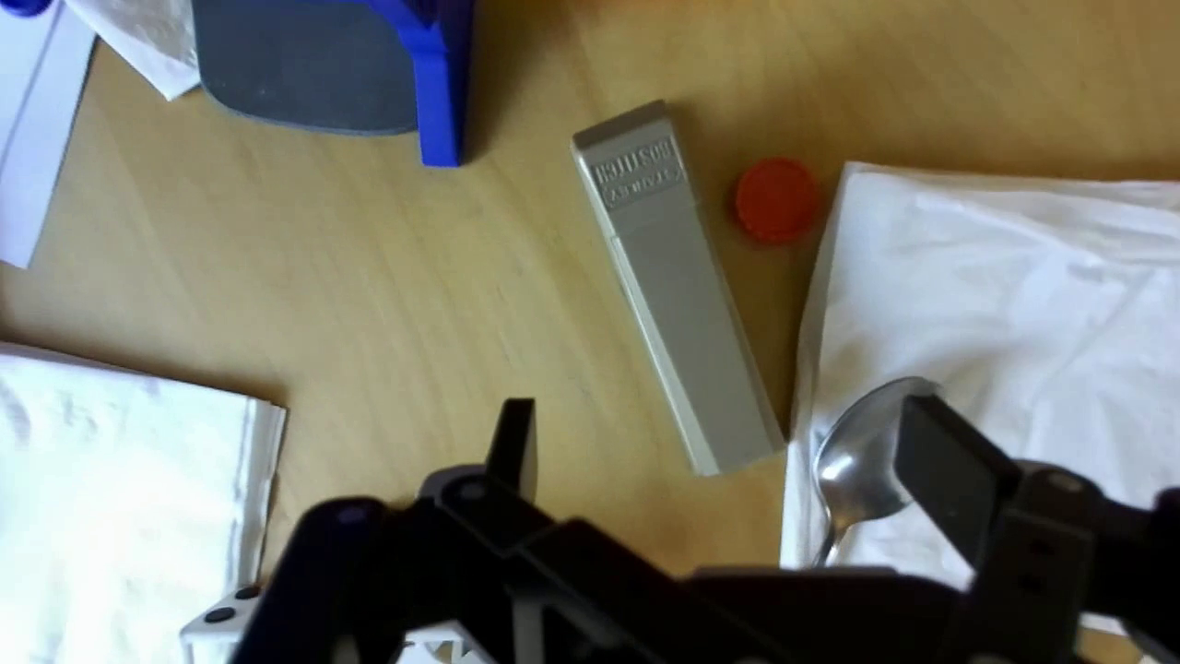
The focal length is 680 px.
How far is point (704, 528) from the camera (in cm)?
27.3
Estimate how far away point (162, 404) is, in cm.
28.5
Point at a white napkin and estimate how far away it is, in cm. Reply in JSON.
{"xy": [136, 453], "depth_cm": 28.7}
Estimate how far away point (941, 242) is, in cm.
24.4
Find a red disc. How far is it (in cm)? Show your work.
Position in the image: (776, 204)
Edge pixels: (776, 158), (776, 243)
Apparent size = 243 - 158 = 85 px
Real size ≈ 3.2 cm
Distance = focal length × real size / apparent size = 680 × 3.2 / 85 = 25.6 cm
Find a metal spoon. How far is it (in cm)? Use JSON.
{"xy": [858, 485], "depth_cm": 24.5}
